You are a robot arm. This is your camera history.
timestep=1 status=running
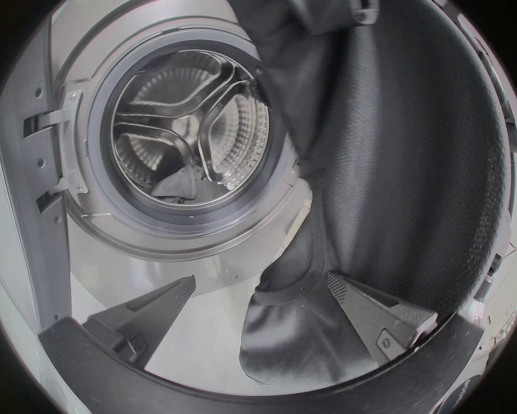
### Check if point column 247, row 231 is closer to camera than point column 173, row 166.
Yep

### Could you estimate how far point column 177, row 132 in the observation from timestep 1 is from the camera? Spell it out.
Fourteen inches

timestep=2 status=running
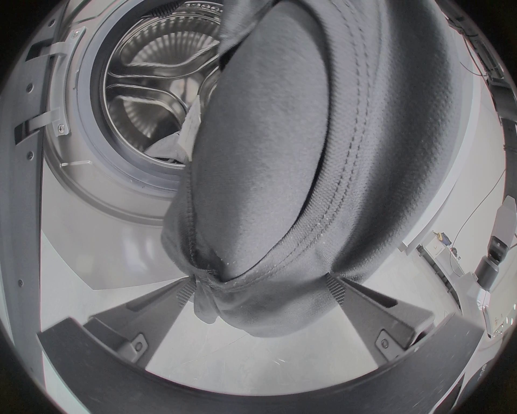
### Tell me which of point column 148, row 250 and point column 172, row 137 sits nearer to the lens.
Point column 148, row 250

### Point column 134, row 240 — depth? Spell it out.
Eight inches

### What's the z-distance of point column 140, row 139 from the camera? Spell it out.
Thirteen inches

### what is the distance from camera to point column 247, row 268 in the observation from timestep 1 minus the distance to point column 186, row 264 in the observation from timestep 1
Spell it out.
Seven inches

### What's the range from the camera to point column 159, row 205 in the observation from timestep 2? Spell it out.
Eight inches

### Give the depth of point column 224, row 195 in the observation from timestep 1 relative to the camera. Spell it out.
Fourteen inches

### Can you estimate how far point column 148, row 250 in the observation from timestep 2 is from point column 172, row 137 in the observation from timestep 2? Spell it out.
Eleven inches

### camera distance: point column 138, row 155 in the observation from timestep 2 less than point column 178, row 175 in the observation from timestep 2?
Yep

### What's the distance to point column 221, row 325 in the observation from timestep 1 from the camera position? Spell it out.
Fourteen inches

